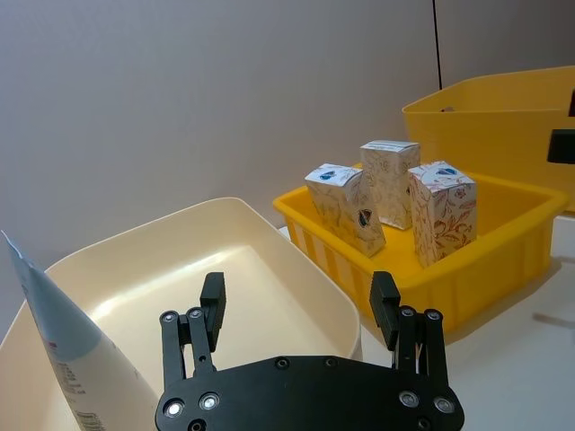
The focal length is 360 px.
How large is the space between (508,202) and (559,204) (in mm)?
56

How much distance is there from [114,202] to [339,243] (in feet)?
0.942

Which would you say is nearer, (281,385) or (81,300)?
(281,385)

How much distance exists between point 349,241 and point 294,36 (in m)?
0.274

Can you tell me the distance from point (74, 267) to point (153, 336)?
14.0cm

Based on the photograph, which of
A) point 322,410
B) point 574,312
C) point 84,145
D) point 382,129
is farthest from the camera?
point 382,129

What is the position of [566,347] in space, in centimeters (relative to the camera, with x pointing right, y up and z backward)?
(19.5, -9.1, -24.4)

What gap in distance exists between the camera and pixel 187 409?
0.111 metres

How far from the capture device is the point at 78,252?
16.69 inches

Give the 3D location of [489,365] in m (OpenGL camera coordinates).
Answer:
(0.143, -0.105, -0.247)

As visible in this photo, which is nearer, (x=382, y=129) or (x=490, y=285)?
(x=490, y=285)

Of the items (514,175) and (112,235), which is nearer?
(514,175)

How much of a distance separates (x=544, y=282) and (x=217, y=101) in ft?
1.284

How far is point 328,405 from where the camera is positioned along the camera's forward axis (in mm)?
111

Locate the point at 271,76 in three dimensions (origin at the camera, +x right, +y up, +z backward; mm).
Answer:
(-19, 182, -457)

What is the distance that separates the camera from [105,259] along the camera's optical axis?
43.7cm

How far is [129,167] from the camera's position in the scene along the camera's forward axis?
424 millimetres

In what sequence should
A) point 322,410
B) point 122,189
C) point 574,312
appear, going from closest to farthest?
point 322,410
point 574,312
point 122,189

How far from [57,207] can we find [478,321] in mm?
449

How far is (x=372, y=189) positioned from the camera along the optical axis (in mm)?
442

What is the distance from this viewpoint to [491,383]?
9.24 inches

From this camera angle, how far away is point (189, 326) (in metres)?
0.156

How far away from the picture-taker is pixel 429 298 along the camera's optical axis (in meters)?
0.250
